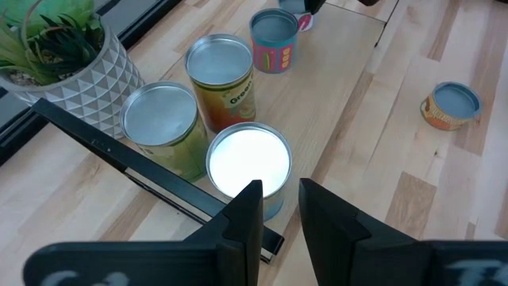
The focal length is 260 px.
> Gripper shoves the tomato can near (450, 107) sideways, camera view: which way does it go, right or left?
Right.
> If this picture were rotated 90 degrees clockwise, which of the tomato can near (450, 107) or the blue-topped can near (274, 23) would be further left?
The tomato can.
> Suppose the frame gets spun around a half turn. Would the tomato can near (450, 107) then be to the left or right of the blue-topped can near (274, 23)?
Left.
